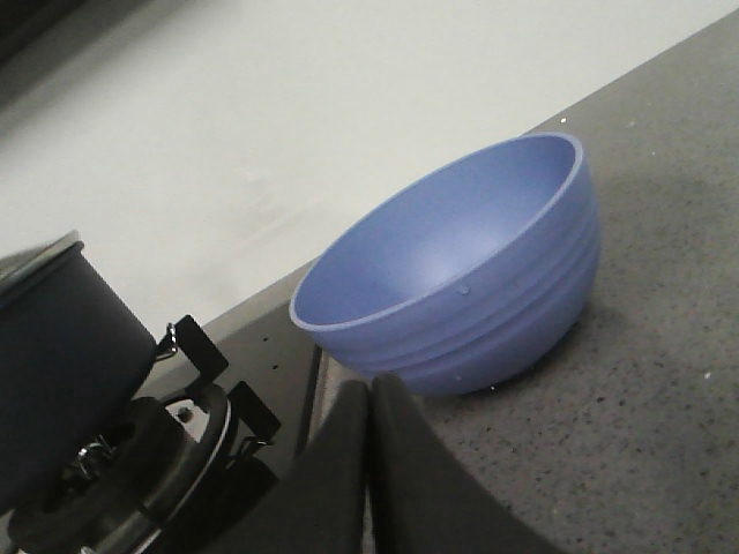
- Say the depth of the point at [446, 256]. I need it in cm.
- 33.5 cm
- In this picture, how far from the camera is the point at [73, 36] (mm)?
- 536 mm
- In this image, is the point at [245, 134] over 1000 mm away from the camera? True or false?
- false
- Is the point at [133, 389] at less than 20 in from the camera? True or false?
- true
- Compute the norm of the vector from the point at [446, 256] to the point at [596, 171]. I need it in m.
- 0.138 m
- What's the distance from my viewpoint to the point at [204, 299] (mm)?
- 626 mm
